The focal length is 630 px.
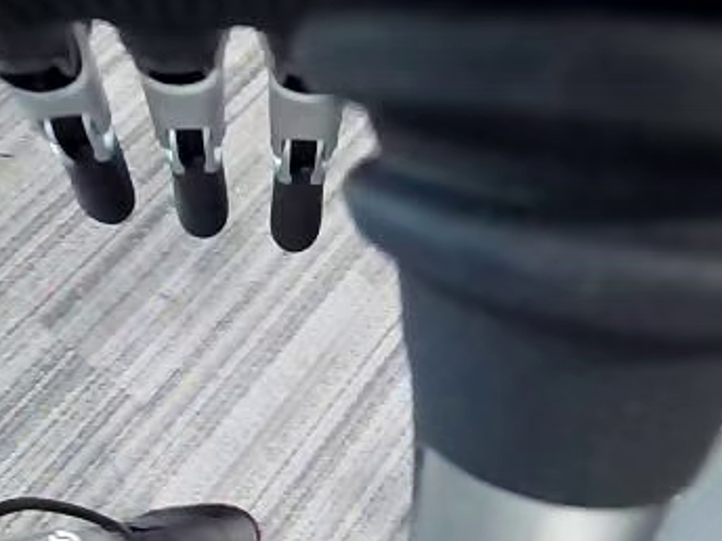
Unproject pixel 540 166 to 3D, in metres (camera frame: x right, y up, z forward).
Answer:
(0.013, 0.007, 0.051)

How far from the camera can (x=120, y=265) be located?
1.845 feet

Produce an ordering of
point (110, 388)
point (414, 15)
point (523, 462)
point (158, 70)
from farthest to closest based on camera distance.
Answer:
point (110, 388) → point (158, 70) → point (523, 462) → point (414, 15)

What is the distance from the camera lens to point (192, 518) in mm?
479

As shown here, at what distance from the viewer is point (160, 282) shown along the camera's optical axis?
56.8 centimetres

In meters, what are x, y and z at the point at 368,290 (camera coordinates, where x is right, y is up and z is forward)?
(0.005, -0.021, 0.632)

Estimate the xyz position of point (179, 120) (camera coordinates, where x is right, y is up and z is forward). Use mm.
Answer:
(-46, 37, 162)

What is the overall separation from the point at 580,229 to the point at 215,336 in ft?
1.767

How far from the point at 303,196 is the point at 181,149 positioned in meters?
0.042

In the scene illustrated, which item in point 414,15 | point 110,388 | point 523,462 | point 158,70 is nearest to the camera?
point 414,15

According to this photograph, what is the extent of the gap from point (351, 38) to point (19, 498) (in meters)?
0.530

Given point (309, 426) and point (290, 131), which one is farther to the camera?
point (309, 426)

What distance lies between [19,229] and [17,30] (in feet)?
1.784

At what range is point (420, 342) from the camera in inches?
2.47

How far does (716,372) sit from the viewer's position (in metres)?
0.056

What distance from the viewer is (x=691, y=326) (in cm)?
5.3

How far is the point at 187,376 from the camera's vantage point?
1.782 ft

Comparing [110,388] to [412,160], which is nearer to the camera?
[412,160]

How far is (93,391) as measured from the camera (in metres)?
0.513

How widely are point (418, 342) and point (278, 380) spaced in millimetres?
520

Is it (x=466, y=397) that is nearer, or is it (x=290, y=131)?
(x=466, y=397)

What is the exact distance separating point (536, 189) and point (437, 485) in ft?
0.179

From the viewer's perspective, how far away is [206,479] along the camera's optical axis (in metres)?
0.514
